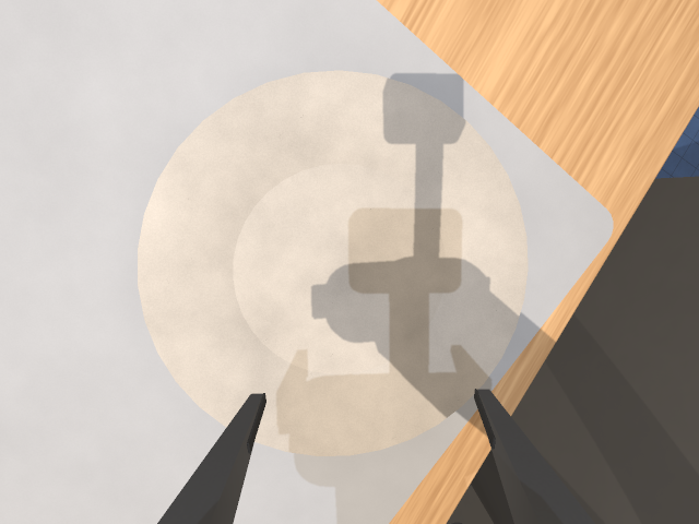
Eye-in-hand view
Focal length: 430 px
which direction should the robot hand go, and how much, to face the point at (529, 128) straight on Right by 10.0 centimetres and up by 7.8 centimetres
Which direction and how far sideways to align the fingertips with the plate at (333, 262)? Left by 2.0 centimetres
I need to line up with the point at (273, 151). How far sideways? Left by 5.2 centimetres
How much up-down offset separates the plate from the TCP's approach line in the tool frame? Up by 0.4 centimetres
